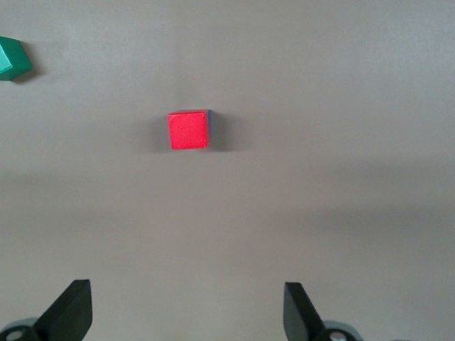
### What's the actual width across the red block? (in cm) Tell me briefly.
Around 5.3 cm, I'd say.

